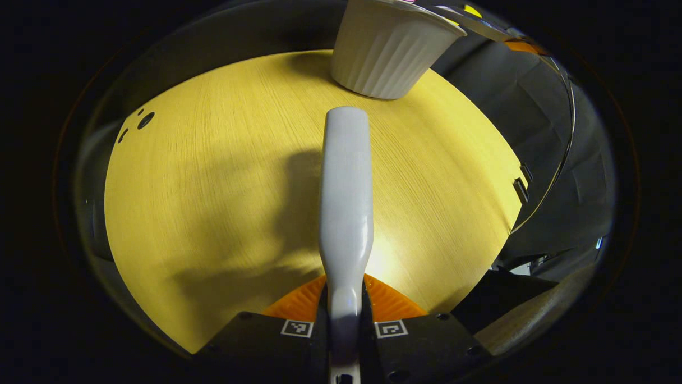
> Say how far the spot at (x=210, y=246) is from the grey broom handle at (x=346, y=197). No need to be exact.
~15 centimeters.
> Compute the depth of the yellow table at (x=211, y=186) in camera coordinates. No need to be exact.
~15 centimeters.
> how far away is the grey broom handle at (x=346, y=197) from the camera in this shot
No need to be exact.
~9 centimeters.
> Distance, the spot at (x=379, y=191) to the yellow table at (x=211, y=186)? No need to be exact.
~17 centimeters.
